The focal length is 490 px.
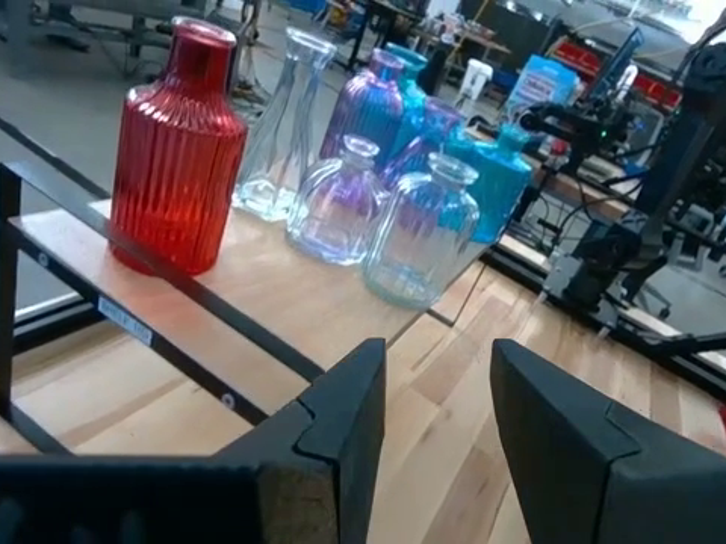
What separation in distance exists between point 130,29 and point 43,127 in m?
1.436

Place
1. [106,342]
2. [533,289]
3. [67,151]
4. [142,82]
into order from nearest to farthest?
[106,342]
[533,289]
[67,151]
[142,82]

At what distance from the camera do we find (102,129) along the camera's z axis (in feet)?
8.898

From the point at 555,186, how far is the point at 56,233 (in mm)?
1708

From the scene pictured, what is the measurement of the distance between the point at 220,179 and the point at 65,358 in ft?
0.759

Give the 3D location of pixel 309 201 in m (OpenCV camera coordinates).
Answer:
(-0.036, -0.049, 0.343)

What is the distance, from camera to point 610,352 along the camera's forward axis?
699mm

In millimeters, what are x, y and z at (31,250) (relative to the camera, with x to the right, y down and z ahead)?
(-173, -11, 268)

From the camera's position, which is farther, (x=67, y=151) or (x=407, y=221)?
(x=67, y=151)

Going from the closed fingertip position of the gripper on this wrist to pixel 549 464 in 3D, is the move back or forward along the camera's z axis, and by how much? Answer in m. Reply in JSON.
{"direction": "back", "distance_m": 0.034}

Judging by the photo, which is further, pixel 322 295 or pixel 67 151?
pixel 67 151

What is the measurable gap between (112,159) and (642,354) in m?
2.506

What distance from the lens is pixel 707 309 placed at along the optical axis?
3443mm

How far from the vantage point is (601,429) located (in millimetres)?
63

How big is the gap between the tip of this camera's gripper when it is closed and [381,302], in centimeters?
21.8

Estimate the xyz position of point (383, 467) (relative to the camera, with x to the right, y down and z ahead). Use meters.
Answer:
(0.017, 0.159, 0.397)

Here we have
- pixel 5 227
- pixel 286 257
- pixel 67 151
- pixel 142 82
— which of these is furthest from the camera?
pixel 142 82

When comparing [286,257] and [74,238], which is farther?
[286,257]

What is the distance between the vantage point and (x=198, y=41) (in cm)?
22.8

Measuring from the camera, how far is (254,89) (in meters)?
4.170

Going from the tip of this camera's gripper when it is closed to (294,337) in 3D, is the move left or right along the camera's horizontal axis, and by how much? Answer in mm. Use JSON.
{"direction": "left", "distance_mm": 55}

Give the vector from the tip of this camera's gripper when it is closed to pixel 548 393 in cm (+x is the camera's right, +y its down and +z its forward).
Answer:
(1.1, -0.1, -3.2)

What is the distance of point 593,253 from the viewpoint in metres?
0.729

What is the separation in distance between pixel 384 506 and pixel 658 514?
0.354 meters

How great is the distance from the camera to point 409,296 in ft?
1.087

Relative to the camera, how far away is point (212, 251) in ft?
0.946

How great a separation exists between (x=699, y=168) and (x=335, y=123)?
1.742ft
